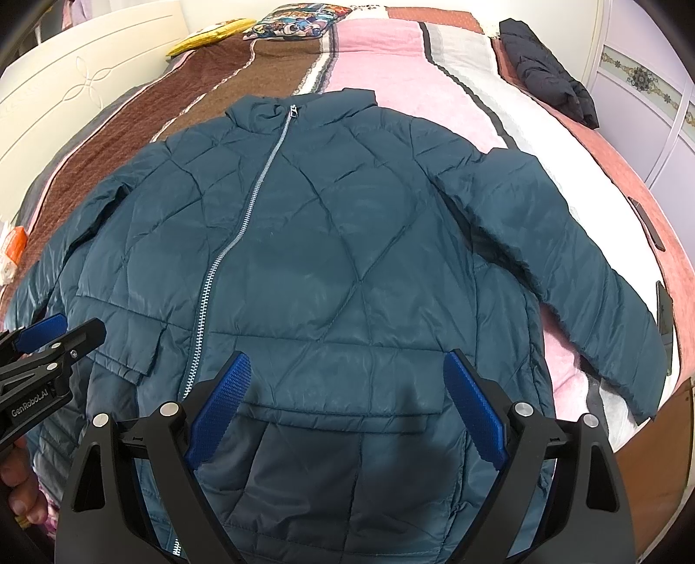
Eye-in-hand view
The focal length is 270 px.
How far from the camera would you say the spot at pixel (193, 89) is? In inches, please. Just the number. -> 23.3
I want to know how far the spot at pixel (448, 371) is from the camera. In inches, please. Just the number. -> 4.3
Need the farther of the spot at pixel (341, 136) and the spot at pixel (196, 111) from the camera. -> spot at pixel (196, 111)
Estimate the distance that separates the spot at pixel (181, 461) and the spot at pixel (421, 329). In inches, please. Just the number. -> 6.3
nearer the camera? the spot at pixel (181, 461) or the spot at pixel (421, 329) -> spot at pixel (181, 461)
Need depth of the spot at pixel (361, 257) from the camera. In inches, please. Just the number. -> 8.1
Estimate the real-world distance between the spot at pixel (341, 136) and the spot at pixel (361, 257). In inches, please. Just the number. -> 7.6
